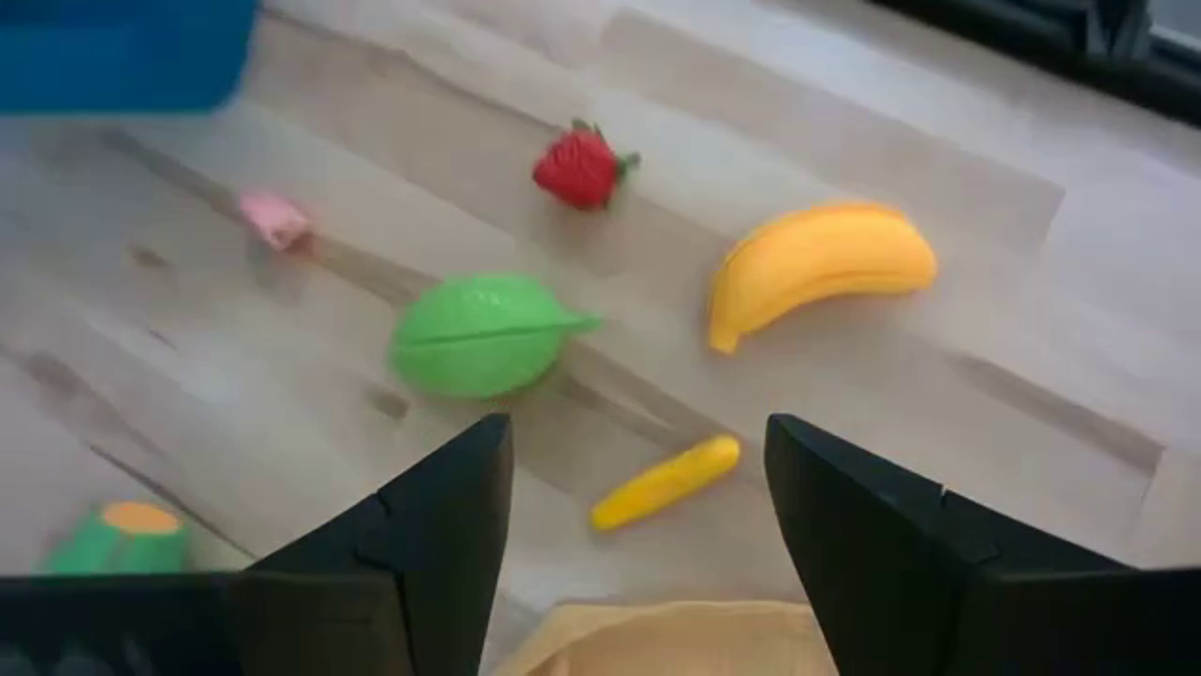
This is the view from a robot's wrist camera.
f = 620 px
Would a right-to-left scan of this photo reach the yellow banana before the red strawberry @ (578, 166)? yes
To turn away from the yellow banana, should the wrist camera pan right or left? left
